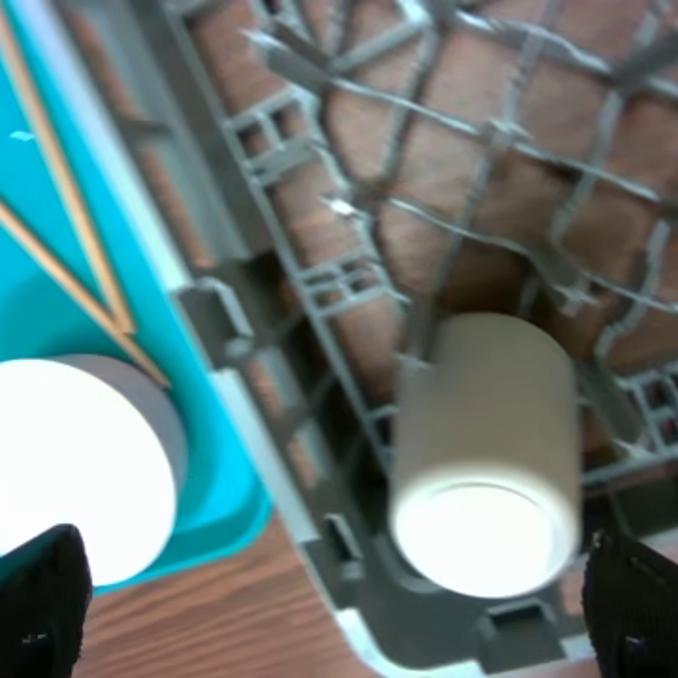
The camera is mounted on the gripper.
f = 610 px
<question>I'm about to grab the small cup located at x=486, y=432. How wide is it? (in centimetres) Use a full sentence.</question>
<answer>The small cup located at x=486, y=432 measures 5.9 cm across.</answer>
<question>Guess the length of the small cup located at x=486, y=432. (in centimetres) Use a full sentence.</question>
<answer>The estimated length of the small cup located at x=486, y=432 is 10.3 cm.</answer>
